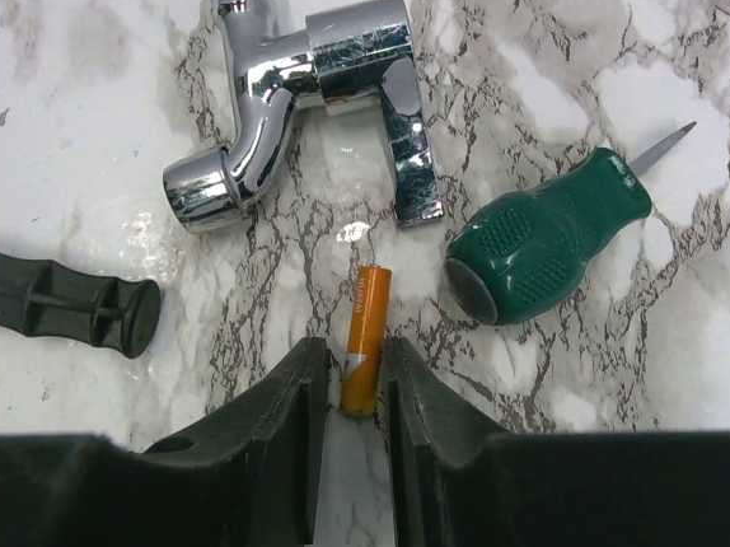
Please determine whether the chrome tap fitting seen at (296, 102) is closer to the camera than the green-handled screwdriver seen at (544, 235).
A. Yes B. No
B. No
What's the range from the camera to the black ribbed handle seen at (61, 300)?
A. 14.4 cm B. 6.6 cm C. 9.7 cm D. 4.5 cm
A. 14.4 cm
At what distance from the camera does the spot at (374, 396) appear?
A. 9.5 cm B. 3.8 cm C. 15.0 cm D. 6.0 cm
C. 15.0 cm
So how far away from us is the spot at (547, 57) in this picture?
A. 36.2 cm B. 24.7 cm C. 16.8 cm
C. 16.8 cm
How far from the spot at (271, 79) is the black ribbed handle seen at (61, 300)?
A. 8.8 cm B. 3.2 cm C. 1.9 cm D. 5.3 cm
A. 8.8 cm
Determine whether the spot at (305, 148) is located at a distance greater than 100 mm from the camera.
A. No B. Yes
B. Yes
